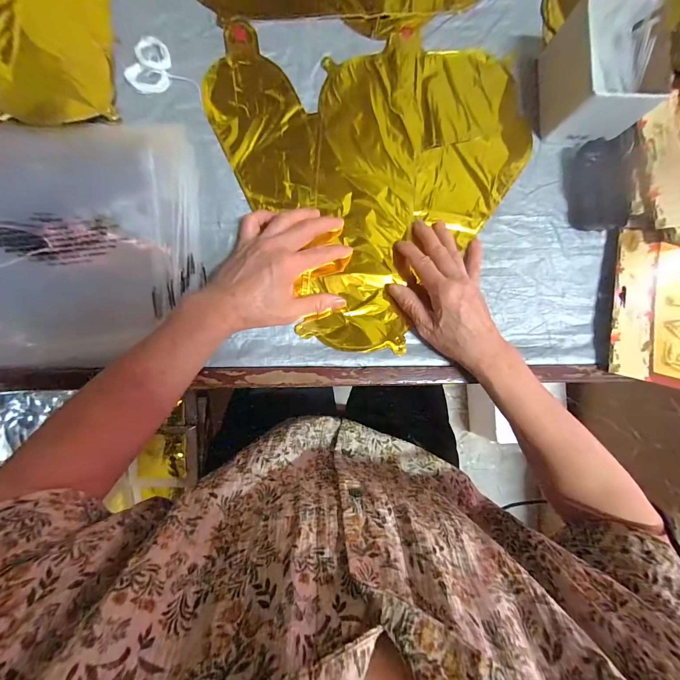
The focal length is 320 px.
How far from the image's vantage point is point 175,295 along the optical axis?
343mm

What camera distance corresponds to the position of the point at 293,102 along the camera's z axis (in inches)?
15.58

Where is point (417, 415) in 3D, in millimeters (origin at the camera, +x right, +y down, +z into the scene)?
(141, 139, 588)

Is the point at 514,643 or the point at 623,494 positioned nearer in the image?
the point at 514,643

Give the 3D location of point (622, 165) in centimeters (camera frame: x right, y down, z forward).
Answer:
(34.7, -21.4, 40.4)

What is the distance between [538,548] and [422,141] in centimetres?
46.1

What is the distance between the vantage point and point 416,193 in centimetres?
40.5

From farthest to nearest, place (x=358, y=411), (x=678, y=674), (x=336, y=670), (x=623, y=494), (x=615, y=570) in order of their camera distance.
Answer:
(x=358, y=411) > (x=623, y=494) > (x=615, y=570) > (x=678, y=674) > (x=336, y=670)

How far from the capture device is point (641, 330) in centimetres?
39.0

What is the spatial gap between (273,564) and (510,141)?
528 mm

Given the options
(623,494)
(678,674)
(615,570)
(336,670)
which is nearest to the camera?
(336,670)

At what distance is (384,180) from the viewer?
1.305ft

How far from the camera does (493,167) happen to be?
0.415 m

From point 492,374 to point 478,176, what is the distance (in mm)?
252

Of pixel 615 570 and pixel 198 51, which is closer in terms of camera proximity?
pixel 615 570

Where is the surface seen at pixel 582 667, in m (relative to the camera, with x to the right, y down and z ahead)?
(0.142, 0.192, 0.186)

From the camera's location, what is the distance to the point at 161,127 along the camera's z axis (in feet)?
1.206

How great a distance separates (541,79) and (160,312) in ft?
1.795

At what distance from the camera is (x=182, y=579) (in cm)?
20.5

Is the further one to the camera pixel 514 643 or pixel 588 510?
pixel 588 510

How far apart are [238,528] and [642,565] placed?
0.327 meters

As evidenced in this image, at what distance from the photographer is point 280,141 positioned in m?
0.390

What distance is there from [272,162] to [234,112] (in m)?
0.074
